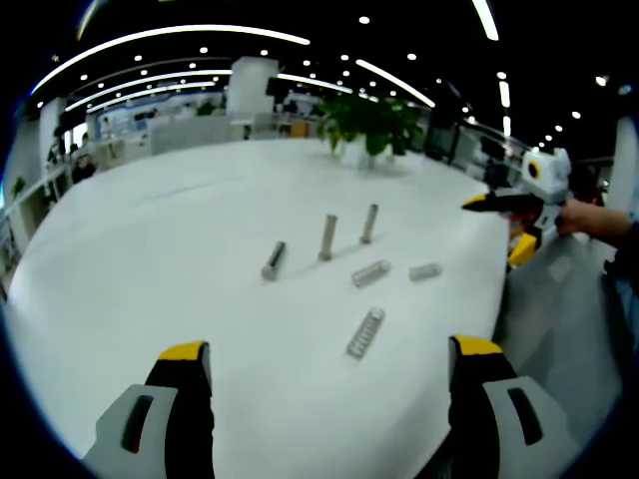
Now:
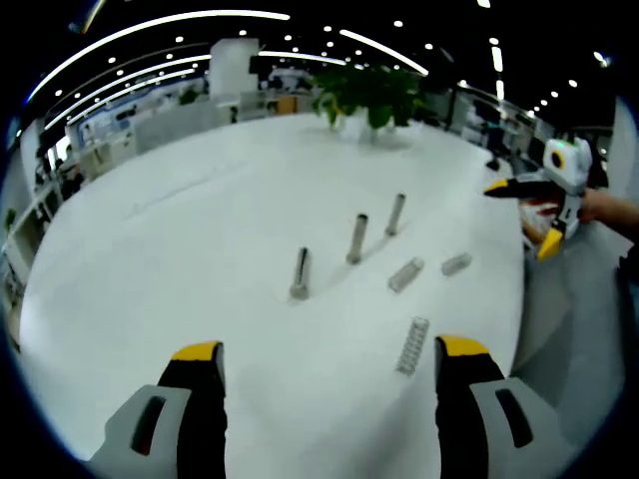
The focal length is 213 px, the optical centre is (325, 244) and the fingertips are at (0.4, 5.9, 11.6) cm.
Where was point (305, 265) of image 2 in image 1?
[280, 258]
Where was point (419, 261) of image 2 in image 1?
[387, 264]
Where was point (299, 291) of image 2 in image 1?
[269, 274]
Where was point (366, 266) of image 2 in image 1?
[336, 264]
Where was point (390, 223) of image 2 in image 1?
[365, 231]
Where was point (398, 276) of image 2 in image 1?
[362, 274]
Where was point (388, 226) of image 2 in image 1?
[363, 233]
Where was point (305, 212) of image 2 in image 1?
[292, 218]
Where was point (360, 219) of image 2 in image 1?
[330, 218]
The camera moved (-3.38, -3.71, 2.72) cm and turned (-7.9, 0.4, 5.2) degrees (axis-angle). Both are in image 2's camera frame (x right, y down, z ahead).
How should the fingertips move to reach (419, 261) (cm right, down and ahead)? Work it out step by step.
Match in image 1: (387, 264)
Lens distortion: too large to triangulate
Depth ≈ 22.9 cm
Right of the camera ≈ 10.9 cm
Down from the camera ≈ 2.0 cm
From the fingertips = (right, down, depth) - fingertips = (10.9, 2.0, 22.9) - (0.4, 5.9, 11.6) = (10.5, -3.9, 11.3) cm
If I closed now, would that point be between the fingertips? no
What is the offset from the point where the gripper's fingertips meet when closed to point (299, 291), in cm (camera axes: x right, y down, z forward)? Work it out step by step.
Match in image 1: (269, 274)
Lens distortion: small
Corrected for the turn = (269, 274) rotated by (7.9, -0.4, -5.2) degrees = (270, 249)
Disparity in y = 249 - 291 = -42 px
Pixels from centre = 249 - 244 = 5 px
Depth = (focal length × move down - pixels from centre × move ahead) / disparity = (213 × (-3.71) - 5 × 2.72) / (-42) = (-790.23 - 13.6) / (-42) = -803.83 / (-42) = 19.1 cm
Right of the camera ≈ -2.5 cm
Down from the camera ≈ 4.4 cm
From the fingertips = (right, down, depth) - fingertips = (-2.5, 4.4, 19.1) - (0.4, 5.9, 11.6) = (-2.9, -1.5, 7.5) cm
If I closed now, would that point be between the fingertips? no
